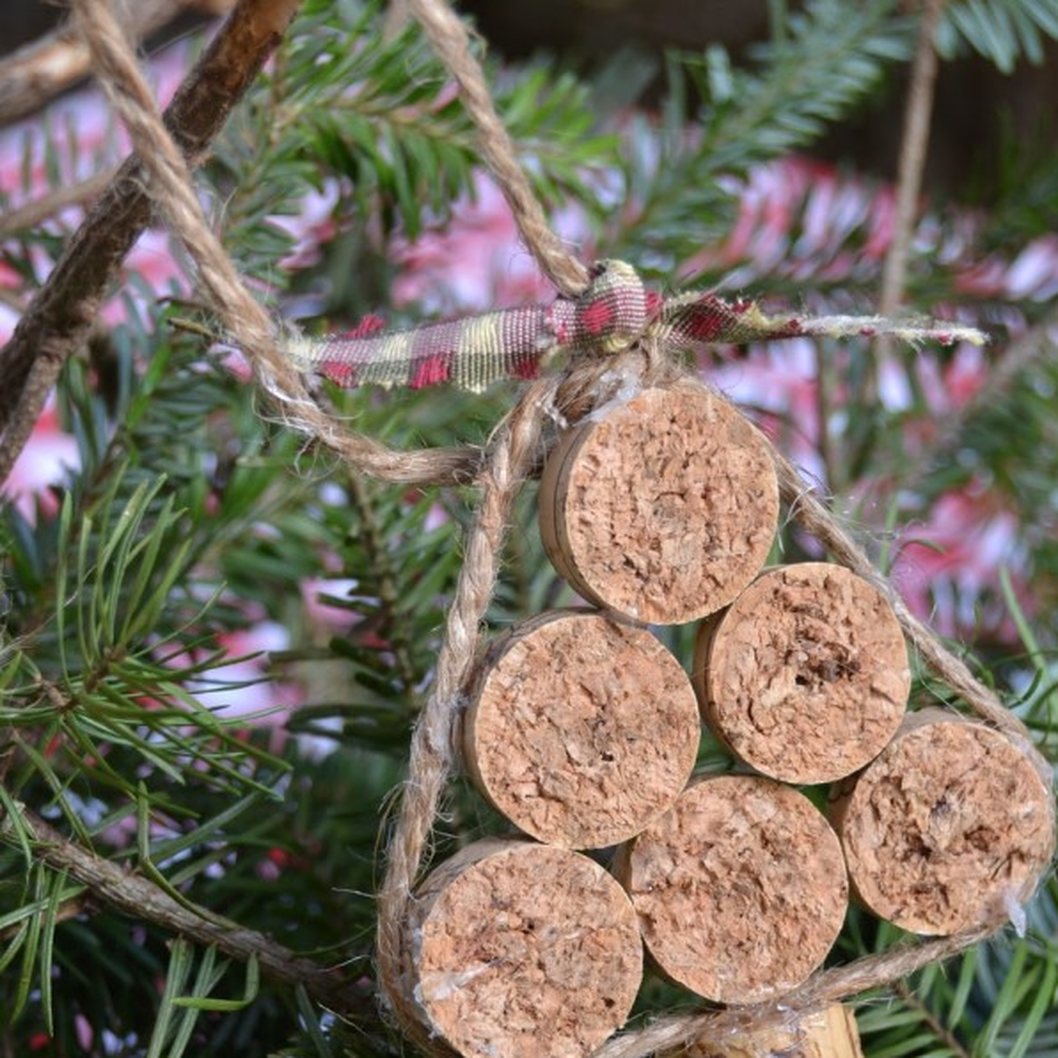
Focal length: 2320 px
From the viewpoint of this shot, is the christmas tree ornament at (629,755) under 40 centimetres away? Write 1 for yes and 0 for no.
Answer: 1
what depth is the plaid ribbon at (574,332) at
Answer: 24.2 centimetres.
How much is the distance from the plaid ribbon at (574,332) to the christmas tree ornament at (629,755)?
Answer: 4.4 centimetres.
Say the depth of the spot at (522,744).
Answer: 23.7 centimetres.
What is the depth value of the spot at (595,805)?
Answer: 24.0 centimetres.
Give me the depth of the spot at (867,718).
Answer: 24.9 centimetres.
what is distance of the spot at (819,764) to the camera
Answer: 24.8 centimetres.
